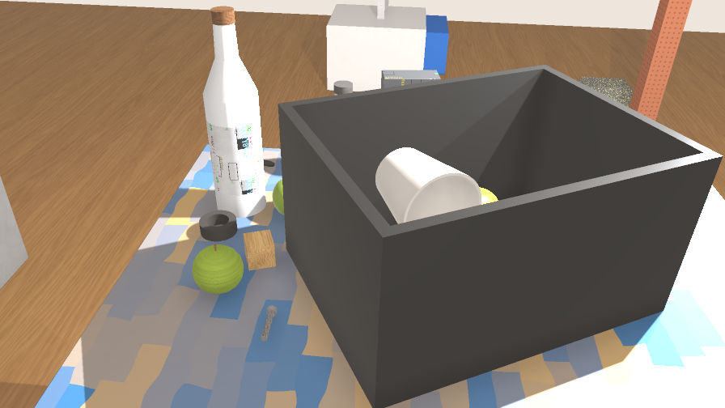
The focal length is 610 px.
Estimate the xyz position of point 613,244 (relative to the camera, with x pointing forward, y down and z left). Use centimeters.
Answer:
(64.8, 4.4, -26.8)

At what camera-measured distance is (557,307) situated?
664 millimetres

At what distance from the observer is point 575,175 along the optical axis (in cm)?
84.5

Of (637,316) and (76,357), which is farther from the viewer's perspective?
(637,316)

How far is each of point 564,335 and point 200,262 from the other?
44.1 centimetres

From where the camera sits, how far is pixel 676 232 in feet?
2.25

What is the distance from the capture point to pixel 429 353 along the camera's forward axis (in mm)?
613

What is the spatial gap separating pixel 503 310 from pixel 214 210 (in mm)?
466

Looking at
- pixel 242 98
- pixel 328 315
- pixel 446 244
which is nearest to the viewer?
pixel 446 244

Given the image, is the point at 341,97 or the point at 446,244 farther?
the point at 341,97

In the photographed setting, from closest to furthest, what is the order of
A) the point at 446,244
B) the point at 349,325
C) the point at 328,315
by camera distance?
the point at 446,244
the point at 349,325
the point at 328,315

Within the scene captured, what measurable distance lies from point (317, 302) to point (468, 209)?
28.1cm

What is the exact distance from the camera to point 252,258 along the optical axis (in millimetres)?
805

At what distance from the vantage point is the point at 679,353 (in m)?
0.70

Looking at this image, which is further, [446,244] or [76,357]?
[76,357]

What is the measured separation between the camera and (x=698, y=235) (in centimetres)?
90.6

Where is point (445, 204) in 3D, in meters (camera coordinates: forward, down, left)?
(0.665, 0.000, -0.091)

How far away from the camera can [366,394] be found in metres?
0.64

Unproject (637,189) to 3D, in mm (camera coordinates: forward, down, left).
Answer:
(615, -15, -278)

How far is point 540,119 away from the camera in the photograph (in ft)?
2.92

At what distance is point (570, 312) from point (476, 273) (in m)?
0.17

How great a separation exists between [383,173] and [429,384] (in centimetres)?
22.8

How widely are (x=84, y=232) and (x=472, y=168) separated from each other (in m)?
2.05
